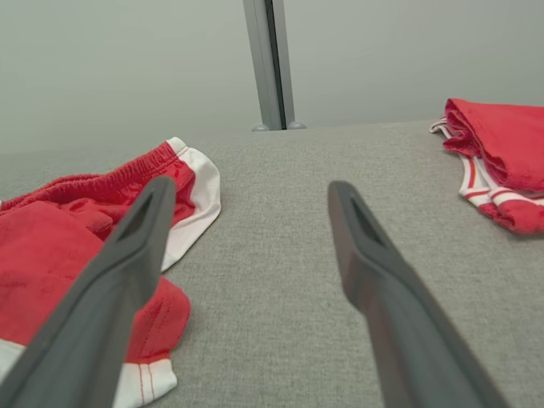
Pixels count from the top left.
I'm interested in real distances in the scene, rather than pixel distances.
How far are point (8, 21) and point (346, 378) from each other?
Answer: 85.8 cm
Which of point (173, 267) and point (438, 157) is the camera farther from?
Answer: point (438, 157)
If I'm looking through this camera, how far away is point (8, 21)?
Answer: 69.4 cm
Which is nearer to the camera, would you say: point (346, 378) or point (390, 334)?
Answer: point (390, 334)
